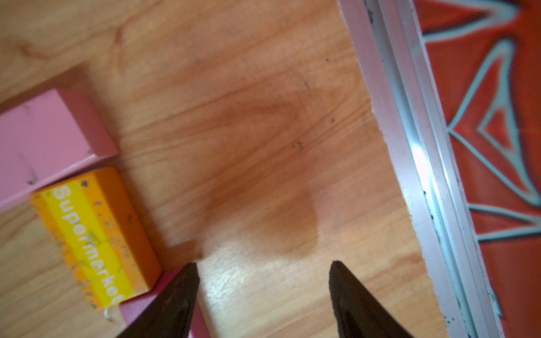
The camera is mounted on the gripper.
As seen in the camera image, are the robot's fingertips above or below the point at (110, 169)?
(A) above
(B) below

B

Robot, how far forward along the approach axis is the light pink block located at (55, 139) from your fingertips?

0.012m

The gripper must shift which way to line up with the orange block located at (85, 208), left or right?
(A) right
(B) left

B

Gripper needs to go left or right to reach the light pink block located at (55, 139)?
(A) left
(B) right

A

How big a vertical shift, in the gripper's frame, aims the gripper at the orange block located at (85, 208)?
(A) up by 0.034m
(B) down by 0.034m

A

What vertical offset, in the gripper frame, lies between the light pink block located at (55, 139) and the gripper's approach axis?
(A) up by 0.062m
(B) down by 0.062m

A

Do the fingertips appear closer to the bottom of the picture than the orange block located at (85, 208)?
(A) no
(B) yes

B

